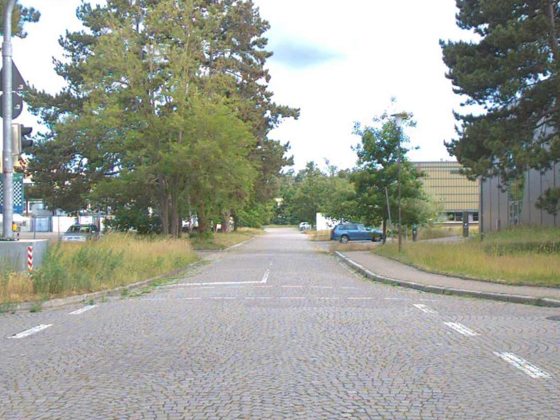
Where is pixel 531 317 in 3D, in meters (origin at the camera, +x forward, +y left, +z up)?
(12.55, -3.94, -1.60)

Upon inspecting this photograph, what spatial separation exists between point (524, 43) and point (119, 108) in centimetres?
2382

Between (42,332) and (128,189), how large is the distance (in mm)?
41494

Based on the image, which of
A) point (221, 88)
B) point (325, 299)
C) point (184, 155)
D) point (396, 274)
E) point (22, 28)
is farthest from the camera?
point (221, 88)

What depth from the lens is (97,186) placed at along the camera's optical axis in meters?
52.1

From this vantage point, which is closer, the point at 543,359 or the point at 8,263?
the point at 543,359

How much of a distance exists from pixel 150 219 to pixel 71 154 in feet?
33.0

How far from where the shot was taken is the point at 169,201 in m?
48.6

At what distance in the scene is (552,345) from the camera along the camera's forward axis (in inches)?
375

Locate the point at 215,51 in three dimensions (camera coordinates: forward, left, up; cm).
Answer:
(5887, 471, 1105)

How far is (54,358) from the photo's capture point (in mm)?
8947

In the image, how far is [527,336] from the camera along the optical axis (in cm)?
1028

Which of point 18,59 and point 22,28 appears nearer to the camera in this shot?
point 18,59

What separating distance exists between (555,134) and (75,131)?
28655 millimetres

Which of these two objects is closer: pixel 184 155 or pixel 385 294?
pixel 385 294

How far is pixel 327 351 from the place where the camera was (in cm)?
923

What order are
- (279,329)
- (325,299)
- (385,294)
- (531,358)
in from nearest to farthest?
(531,358) < (279,329) < (325,299) < (385,294)

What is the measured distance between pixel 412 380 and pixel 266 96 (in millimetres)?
53721

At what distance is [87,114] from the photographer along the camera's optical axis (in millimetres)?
52546

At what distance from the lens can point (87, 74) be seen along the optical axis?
55.6 meters

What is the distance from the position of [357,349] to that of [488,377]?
2.16m

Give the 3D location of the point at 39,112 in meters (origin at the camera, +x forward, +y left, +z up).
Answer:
(55.35, 16.58, 6.41)

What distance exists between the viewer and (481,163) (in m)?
30.7
